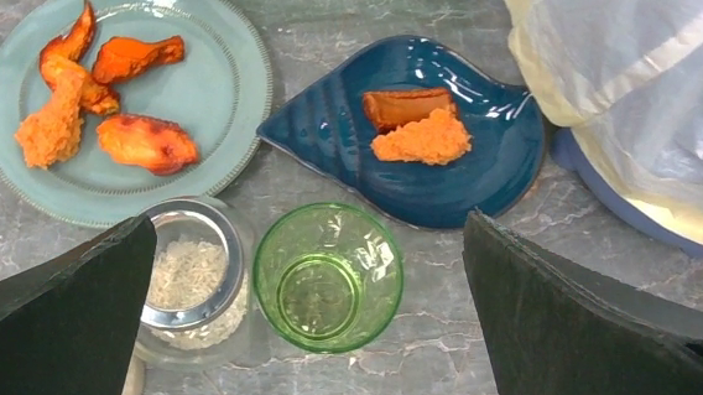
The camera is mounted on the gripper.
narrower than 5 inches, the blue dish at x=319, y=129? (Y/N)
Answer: N
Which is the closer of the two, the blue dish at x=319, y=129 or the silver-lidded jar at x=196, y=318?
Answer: Looks like the silver-lidded jar.
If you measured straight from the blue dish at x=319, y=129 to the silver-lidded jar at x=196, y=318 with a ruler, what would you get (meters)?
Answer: Around 0.186 meters, point to point.
